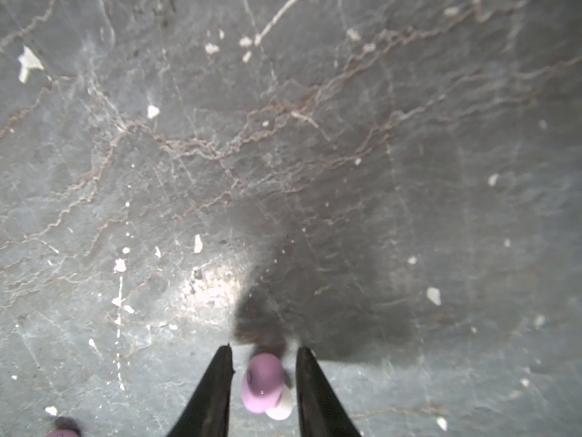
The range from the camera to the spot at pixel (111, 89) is 7.5 centimetres.
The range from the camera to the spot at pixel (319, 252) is 8.8 centimetres.
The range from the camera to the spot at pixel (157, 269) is 9.4 centimetres.
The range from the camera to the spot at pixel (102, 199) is 8.7 centimetres.
